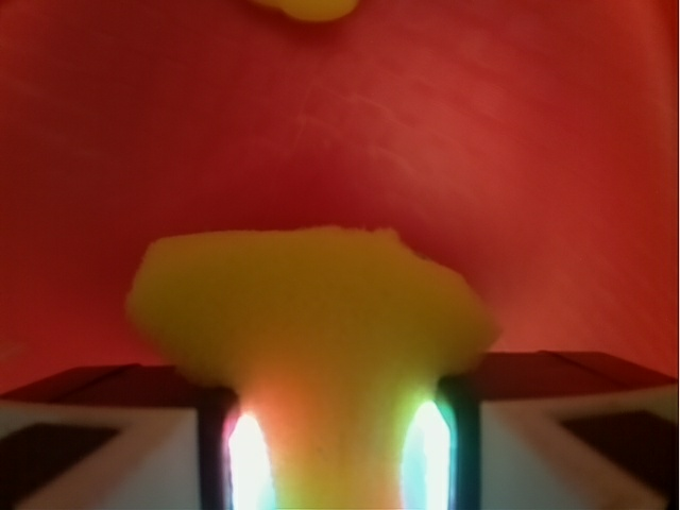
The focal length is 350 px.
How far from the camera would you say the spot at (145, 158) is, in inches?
approximately 3.5 inches

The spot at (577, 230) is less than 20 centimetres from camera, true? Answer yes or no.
yes

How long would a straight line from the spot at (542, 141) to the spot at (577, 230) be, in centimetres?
approximately 2.8 centimetres

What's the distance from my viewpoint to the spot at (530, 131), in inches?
approximately 3.6 inches

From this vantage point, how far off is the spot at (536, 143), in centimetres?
approximately 9.2 centimetres

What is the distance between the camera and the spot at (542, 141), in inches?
approximately 3.6 inches

